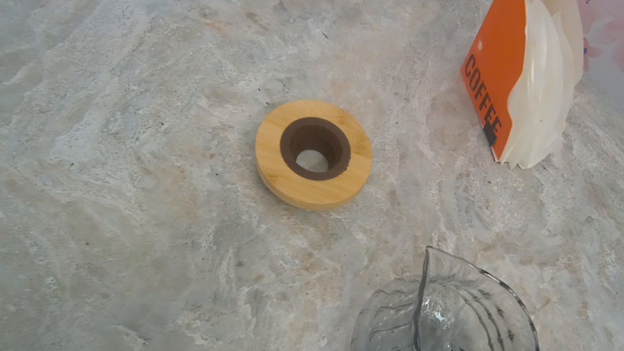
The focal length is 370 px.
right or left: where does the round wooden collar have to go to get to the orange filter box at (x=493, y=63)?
right

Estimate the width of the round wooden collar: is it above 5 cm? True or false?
true

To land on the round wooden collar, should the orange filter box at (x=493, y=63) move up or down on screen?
down

